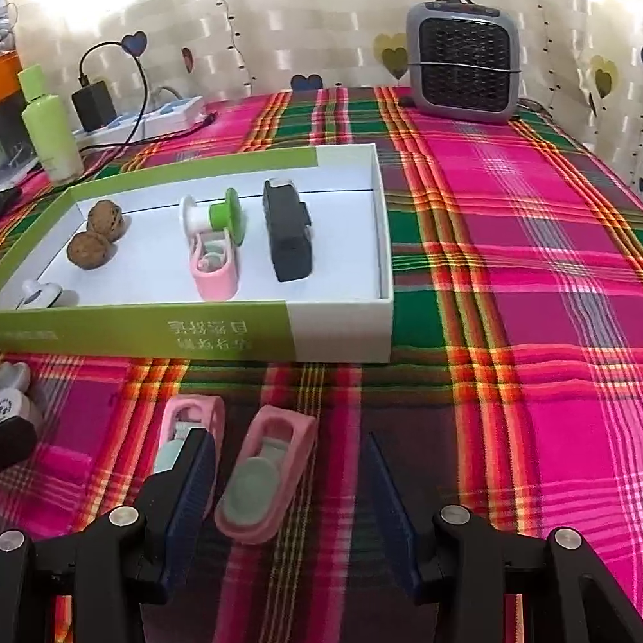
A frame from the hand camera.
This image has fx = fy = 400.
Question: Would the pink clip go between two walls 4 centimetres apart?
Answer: yes

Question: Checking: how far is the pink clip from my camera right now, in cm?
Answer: about 11.2 centimetres

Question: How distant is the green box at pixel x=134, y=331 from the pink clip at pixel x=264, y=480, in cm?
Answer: about 8.9 centimetres

